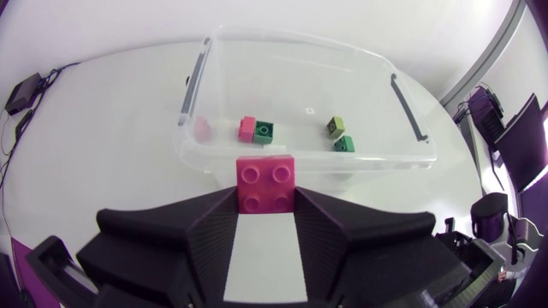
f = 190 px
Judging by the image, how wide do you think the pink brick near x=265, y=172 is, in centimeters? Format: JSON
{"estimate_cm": 3.1}
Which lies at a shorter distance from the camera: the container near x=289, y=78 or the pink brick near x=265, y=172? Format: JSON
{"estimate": "pink brick"}
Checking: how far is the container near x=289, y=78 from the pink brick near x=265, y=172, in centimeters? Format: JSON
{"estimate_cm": 21.1}
